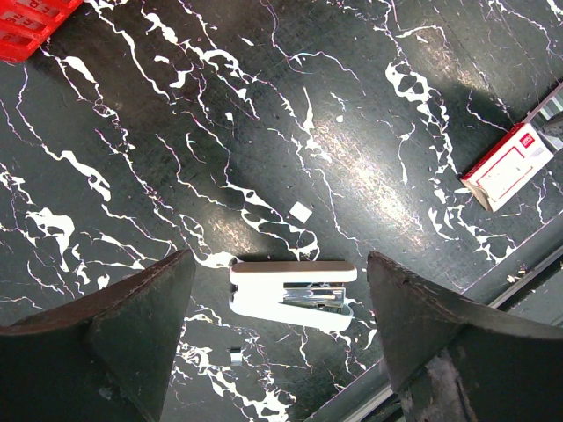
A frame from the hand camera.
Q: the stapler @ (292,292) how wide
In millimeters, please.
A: Around 51 millimeters.
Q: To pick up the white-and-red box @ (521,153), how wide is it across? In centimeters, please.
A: Around 4.1 centimeters.
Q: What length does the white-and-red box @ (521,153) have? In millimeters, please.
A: Around 69 millimeters.
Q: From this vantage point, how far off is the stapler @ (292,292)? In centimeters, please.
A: Around 28.2 centimeters.
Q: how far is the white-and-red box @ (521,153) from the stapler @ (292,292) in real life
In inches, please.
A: Around 8.8 inches.
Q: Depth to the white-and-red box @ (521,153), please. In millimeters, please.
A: Around 284 millimeters.
